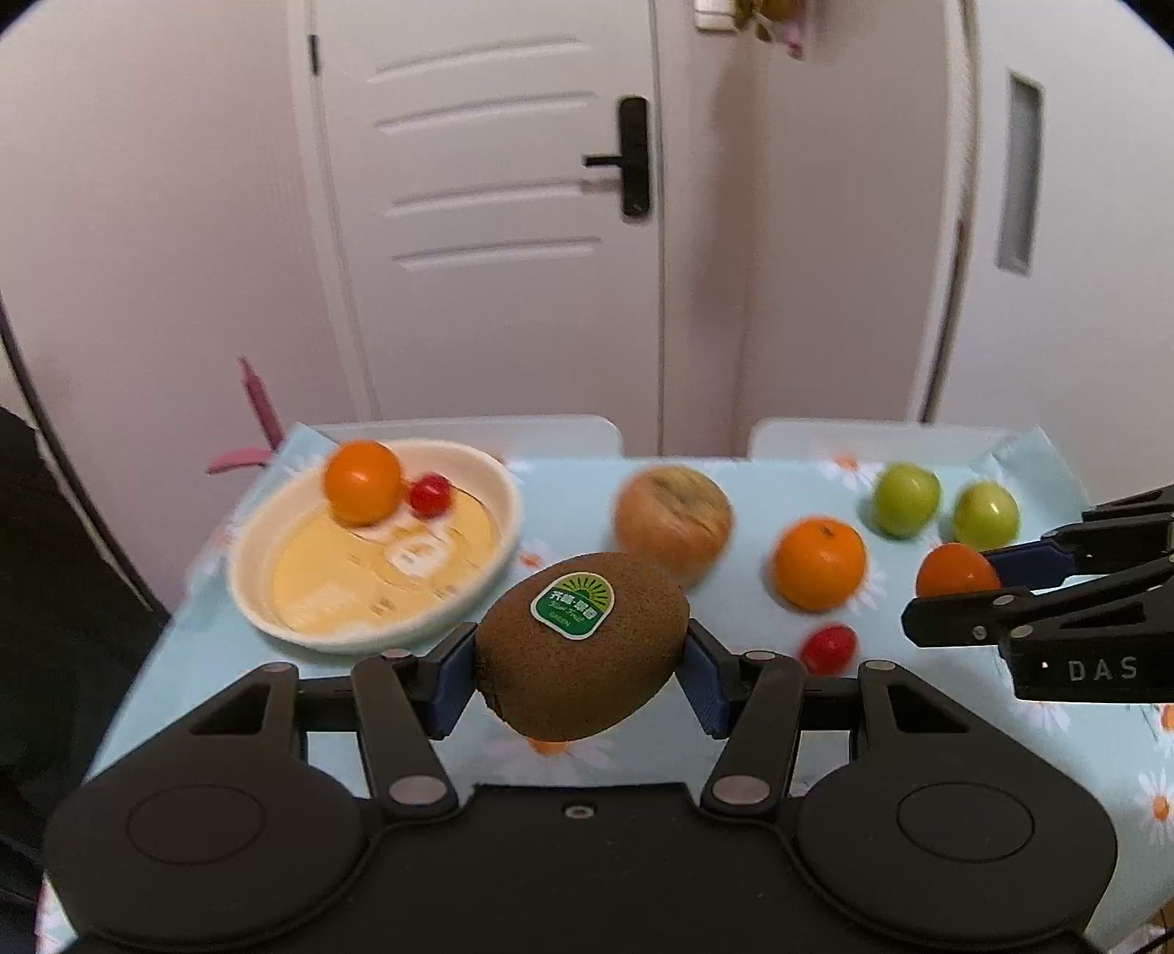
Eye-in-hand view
The vertical direction in the picture that takes the cherry tomato located at (430,496) to the kiwi is down.
The horizontal direction the loose tomato located at (828,648) must move in the image to reach the cherry tomato located at (430,496) is left.
the depth move for the kiwi to reach the loose tomato located at (828,648), relative to the camera, is farther
Along the image's vertical axis, the cherry tomato located at (430,496) is displaced from the loose tomato located at (828,648) in this direction: up.
In the frame, the kiwi relative to the loose tomato located at (828,648) is on the left.
the depth move for the cherry tomato located at (430,496) to reach the loose tomato located at (828,648), relative to the camera, is closer
